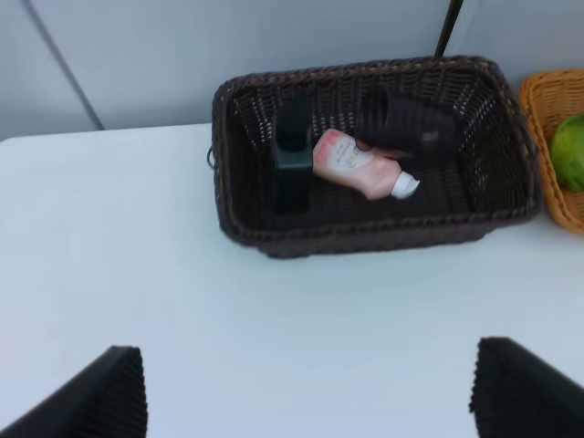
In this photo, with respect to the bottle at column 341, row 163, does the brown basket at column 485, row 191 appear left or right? right
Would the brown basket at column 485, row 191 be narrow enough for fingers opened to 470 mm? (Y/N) Y
